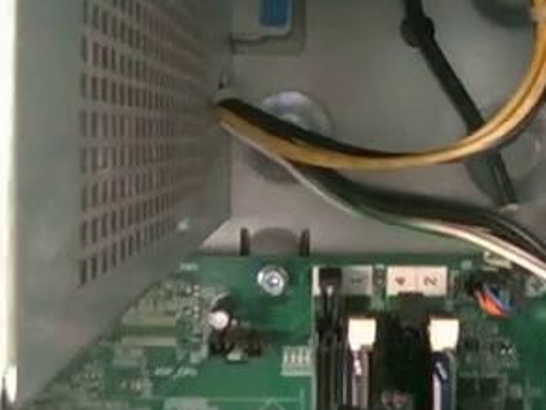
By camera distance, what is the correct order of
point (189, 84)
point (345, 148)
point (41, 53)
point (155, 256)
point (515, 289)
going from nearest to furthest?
1. point (41, 53)
2. point (155, 256)
3. point (189, 84)
4. point (345, 148)
5. point (515, 289)

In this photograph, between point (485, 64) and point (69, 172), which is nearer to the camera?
point (69, 172)

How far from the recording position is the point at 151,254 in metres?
0.120

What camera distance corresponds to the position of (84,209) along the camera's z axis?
0.085 metres

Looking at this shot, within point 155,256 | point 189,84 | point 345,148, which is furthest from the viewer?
point 345,148

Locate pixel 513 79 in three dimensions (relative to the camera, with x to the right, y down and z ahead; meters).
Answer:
(0.070, -0.037, 0.210)

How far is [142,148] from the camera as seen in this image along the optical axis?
11.3 cm

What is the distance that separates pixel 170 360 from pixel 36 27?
0.514 ft

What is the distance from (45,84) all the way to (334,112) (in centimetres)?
14.9

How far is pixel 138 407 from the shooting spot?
0.214m

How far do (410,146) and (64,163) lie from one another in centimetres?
15.0

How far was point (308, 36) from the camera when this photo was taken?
0.696ft

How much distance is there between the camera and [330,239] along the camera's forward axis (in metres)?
0.215

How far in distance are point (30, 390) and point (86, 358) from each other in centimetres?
14.9

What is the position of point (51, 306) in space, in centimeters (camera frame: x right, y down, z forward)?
(-2.2, 1.0, 7.5)

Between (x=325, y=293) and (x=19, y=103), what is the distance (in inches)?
5.78

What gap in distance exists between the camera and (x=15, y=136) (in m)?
0.065

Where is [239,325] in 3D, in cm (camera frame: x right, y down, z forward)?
(-0.9, 3.3, 21.0)

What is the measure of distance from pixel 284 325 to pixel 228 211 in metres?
0.035

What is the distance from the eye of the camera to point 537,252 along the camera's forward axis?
0.194 m

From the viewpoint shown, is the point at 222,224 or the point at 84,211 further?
the point at 222,224

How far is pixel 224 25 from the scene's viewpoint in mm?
198
